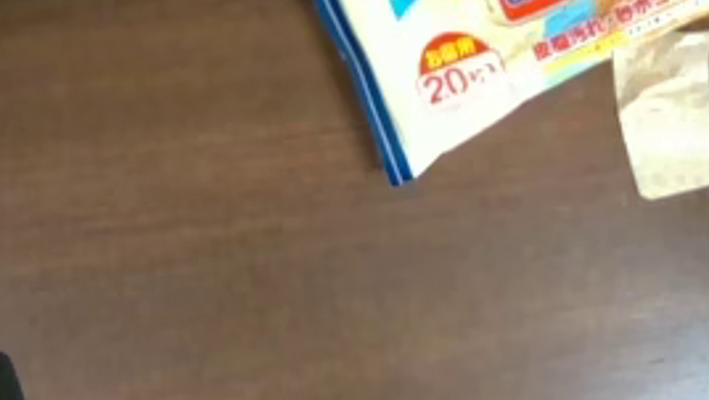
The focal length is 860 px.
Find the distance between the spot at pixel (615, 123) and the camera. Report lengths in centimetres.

39.1

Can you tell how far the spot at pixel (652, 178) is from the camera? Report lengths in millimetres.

393

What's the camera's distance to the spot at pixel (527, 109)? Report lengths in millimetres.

387

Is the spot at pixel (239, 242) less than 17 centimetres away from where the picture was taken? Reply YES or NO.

NO

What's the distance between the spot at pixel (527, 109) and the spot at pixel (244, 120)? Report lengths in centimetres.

12.7

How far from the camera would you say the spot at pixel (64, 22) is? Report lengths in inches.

14.5

